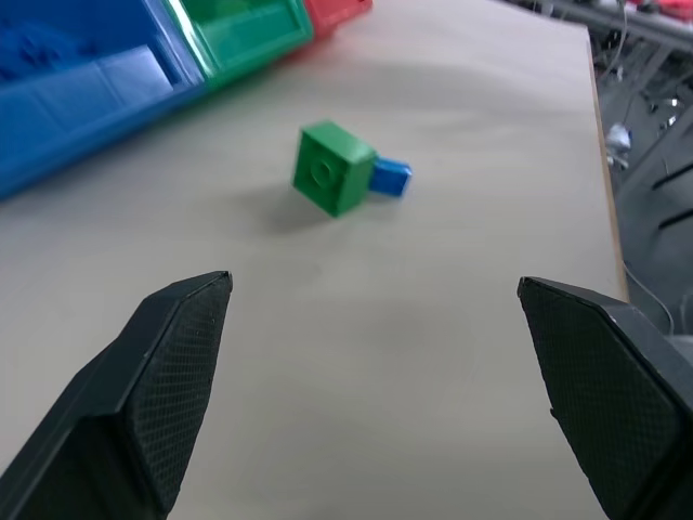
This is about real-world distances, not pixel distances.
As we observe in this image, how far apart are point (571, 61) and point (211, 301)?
519mm

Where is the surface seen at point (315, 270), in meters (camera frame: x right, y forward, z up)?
(-0.013, 0.185, -0.004)

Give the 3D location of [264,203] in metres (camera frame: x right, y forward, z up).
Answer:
(-0.039, 0.208, 0.028)

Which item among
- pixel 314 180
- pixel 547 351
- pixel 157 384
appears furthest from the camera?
pixel 314 180

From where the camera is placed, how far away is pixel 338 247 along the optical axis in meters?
0.197

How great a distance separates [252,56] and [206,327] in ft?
0.648

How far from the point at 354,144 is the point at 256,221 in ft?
0.190

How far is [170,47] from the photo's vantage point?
0.188m

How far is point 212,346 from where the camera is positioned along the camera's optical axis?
0.294ft

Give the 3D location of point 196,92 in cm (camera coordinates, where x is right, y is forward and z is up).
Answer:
(-7.1, 20.3, 8.0)

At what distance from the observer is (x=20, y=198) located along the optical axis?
0.179 m

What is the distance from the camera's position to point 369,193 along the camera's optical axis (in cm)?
22.7

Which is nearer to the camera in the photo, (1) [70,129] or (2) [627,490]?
(2) [627,490]

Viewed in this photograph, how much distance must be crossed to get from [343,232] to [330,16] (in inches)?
7.36

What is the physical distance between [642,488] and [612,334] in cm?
2.3

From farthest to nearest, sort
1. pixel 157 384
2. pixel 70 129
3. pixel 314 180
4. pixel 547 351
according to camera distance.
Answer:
pixel 314 180
pixel 70 129
pixel 547 351
pixel 157 384

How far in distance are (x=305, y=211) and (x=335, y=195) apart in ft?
0.056

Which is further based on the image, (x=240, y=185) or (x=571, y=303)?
(x=240, y=185)

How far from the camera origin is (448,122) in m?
0.301

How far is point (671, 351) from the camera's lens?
6.4 cm

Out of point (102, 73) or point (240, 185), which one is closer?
point (102, 73)

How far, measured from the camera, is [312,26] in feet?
0.928

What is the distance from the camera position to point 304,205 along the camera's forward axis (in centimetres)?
21.3
